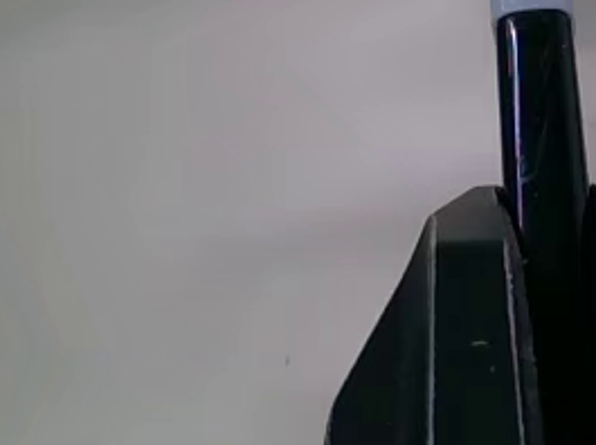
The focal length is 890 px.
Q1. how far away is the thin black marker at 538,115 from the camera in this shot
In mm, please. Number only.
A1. 92

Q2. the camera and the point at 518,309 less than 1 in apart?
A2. no

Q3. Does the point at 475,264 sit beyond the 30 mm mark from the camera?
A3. yes

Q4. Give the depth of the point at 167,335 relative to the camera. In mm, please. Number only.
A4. 167

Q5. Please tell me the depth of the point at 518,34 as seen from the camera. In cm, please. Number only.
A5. 9.8

